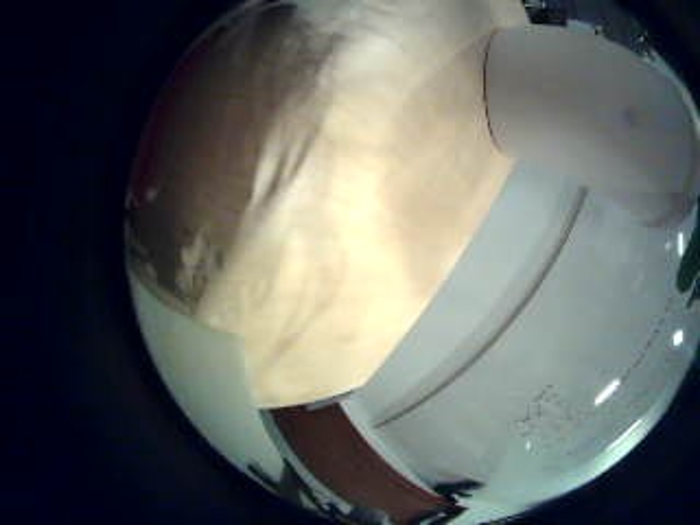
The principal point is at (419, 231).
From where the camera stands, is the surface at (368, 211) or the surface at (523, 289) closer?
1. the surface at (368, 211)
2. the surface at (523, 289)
1
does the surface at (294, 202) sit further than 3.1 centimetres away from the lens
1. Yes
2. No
1
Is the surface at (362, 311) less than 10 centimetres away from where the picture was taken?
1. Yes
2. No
2
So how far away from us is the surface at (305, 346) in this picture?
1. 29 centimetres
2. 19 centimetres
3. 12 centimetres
3
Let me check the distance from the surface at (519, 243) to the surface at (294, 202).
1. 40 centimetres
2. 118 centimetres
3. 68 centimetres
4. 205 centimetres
3
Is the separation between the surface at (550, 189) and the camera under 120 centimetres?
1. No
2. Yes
2
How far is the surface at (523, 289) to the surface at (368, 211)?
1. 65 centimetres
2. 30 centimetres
1
